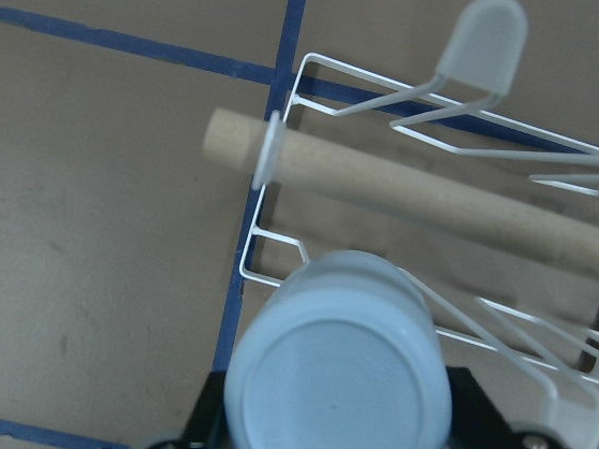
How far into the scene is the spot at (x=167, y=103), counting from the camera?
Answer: It's about 11.2 in away.
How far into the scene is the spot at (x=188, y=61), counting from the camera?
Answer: It's about 11.1 in away.
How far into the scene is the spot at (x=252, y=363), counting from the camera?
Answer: It's about 5.0 in away.
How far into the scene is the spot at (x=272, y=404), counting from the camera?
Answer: It's about 5.0 in away.
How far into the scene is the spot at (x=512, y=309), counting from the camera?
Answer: It's about 11.8 in away.
